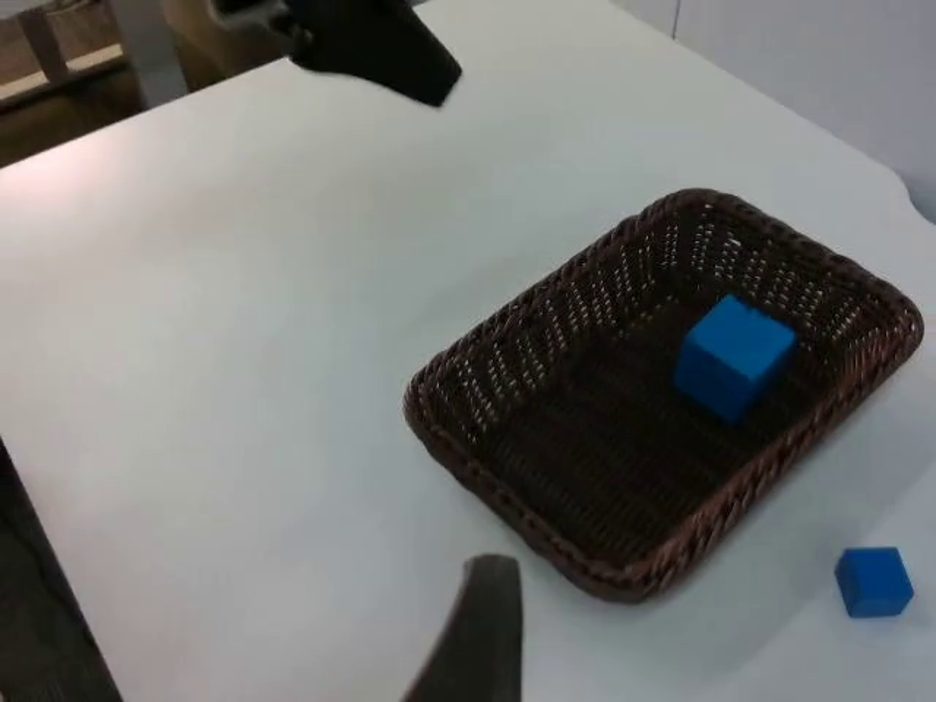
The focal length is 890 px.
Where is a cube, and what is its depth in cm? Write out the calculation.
Position in the image: (734, 356)
Edge pixels: (698, 403), (759, 312)
Size in the image = sqrt((759 - 698)**2 + (403 - 312)**2) = 110 px
Physical size ~ 7.0 cm
Distance = focal length * physical size / size in the image = 890 * 7.0 / 110 = 56.6 cm
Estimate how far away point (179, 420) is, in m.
0.610
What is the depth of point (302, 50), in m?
0.372
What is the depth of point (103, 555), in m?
0.547
